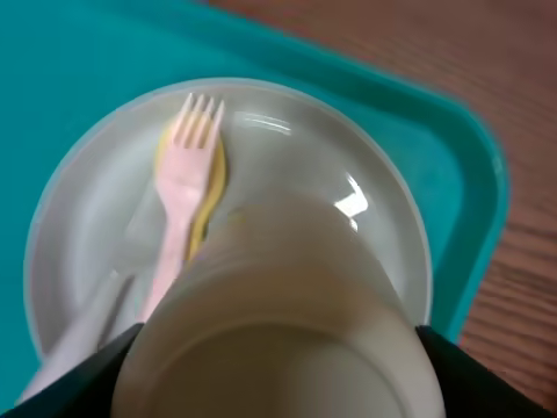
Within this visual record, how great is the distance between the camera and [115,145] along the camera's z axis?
180 mm

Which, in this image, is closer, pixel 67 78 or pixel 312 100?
pixel 312 100

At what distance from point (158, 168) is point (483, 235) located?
153mm

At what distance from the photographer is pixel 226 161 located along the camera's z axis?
182 millimetres

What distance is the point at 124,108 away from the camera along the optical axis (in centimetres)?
17.4

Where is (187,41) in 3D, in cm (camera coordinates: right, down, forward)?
(-4.5, -8.3, 18.6)

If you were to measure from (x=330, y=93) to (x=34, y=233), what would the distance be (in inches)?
6.14

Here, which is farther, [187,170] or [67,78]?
[67,78]

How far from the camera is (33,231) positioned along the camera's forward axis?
17.6cm

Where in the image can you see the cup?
(283,314)

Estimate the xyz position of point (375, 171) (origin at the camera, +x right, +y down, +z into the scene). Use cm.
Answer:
(4.5, -1.8, 17.5)

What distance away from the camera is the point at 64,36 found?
19.0 centimetres

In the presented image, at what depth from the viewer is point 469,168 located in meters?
0.179

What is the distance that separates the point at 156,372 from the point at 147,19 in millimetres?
178

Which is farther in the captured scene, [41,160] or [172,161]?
[41,160]

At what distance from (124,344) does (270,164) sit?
0.389 ft

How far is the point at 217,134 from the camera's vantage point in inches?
6.73

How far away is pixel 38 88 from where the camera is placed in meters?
0.192
